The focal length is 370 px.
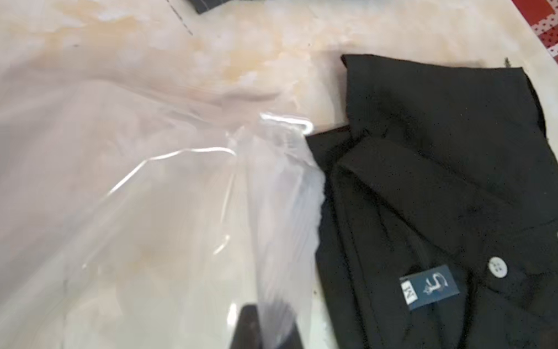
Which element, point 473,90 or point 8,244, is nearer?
point 8,244

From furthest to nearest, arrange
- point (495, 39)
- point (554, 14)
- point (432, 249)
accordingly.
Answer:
1. point (554, 14)
2. point (495, 39)
3. point (432, 249)

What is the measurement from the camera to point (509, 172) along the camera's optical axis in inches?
11.21

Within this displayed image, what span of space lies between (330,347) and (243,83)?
0.515 ft

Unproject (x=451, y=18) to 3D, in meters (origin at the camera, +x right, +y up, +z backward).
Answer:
(0.162, 0.138, -0.340)

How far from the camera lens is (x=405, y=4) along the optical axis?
320 mm

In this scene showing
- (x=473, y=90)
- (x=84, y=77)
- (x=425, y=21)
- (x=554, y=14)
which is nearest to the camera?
(x=84, y=77)

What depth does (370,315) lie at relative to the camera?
232 millimetres

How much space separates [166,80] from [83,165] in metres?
0.066

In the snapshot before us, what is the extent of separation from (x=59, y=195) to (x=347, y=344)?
0.574 feet

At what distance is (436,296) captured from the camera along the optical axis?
24.9 cm

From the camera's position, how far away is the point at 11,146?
18.2 centimetres

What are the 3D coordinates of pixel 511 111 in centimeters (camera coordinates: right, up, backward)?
(18.3, 4.9, -29.9)

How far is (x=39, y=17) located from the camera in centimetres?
19.8

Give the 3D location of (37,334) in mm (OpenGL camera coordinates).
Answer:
(-109, -66, -174)

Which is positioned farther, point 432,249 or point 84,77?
point 432,249

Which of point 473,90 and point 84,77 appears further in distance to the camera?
point 473,90

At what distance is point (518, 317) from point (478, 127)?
0.391 feet

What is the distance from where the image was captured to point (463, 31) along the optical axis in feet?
1.122

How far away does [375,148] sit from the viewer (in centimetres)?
25.7

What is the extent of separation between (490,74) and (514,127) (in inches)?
1.71

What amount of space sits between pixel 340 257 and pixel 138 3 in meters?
0.199

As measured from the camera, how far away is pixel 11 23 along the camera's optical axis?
19.2 centimetres
